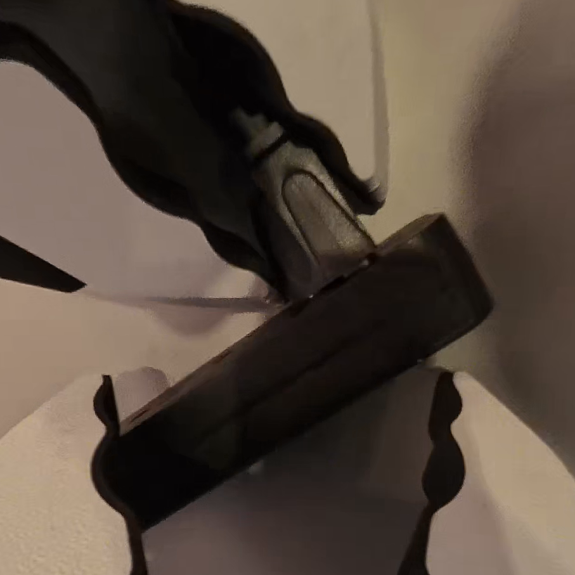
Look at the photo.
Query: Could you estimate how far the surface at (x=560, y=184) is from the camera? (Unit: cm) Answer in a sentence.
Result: The distance from the camera to the surface at (x=560, y=184) is 14 centimetres.
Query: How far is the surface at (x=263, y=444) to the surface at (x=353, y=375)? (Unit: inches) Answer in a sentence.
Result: The vector from the surface at (x=263, y=444) to the surface at (x=353, y=375) has a length of 1 inch.
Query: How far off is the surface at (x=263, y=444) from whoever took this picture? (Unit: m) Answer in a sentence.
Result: The camera is separated from the surface at (x=263, y=444) by 0.12 metres.
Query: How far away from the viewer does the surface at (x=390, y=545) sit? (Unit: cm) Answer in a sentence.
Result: The distance from the camera to the surface at (x=390, y=545) is 15 centimetres.
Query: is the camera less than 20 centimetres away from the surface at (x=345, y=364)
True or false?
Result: true
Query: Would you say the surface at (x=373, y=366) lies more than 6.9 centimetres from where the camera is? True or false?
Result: true
